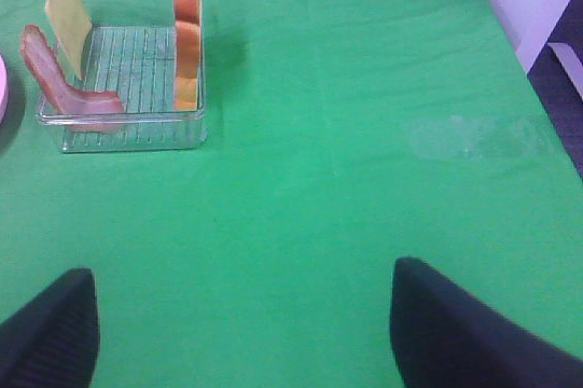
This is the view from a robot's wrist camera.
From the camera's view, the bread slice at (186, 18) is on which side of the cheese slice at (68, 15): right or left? right
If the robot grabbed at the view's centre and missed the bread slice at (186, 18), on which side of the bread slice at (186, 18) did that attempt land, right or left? right
